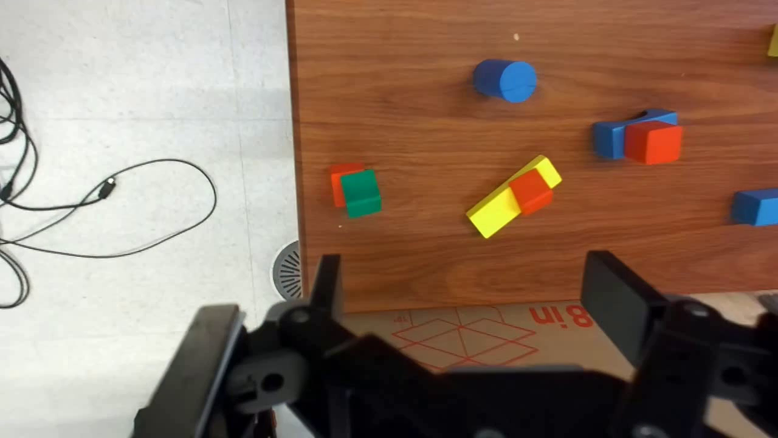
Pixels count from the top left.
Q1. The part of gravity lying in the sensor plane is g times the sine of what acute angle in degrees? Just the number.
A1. 23

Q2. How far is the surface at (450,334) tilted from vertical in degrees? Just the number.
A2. 18

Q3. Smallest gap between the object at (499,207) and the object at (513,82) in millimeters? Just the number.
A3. 76

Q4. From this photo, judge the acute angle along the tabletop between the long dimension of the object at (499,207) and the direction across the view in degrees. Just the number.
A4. 40

